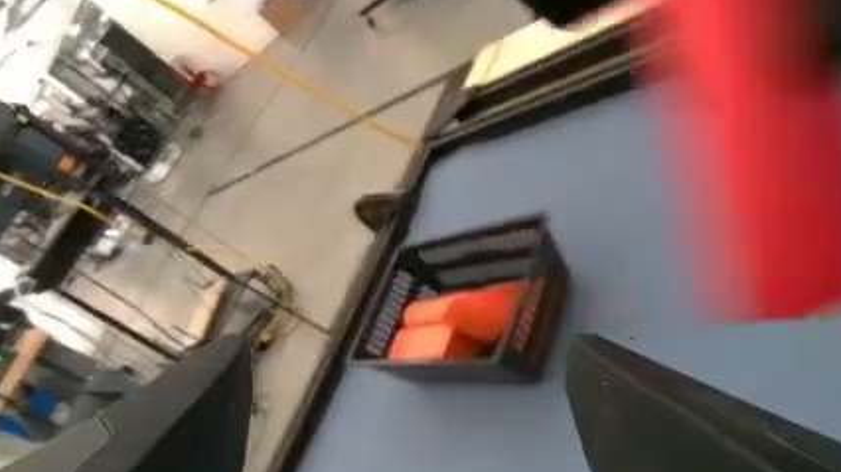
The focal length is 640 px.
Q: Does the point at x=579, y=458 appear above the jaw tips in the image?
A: no
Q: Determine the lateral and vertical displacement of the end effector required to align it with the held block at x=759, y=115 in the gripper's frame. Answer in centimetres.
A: 5.6 cm to the right, then 4.2 cm up
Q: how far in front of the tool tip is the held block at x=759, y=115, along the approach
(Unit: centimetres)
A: 0.8 cm
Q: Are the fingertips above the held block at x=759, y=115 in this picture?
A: no
